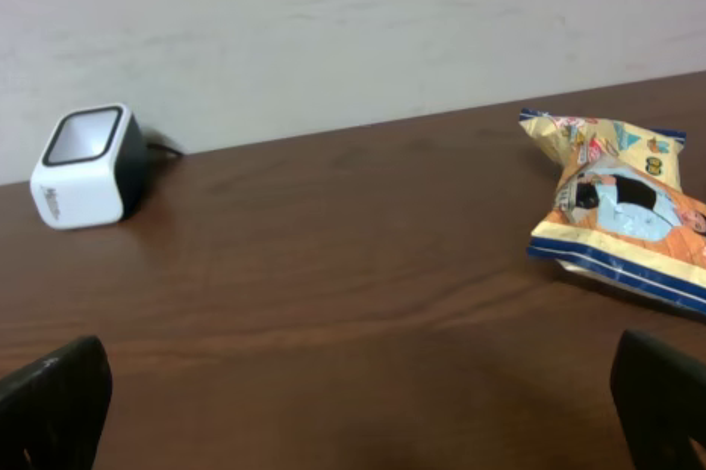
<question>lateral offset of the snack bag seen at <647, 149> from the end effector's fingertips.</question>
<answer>Right by 22.9 centimetres.</answer>
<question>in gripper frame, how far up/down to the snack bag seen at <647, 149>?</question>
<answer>Down by 5.0 centimetres.</answer>
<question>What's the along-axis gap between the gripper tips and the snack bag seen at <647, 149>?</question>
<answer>Approx. 29.7 centimetres.</answer>
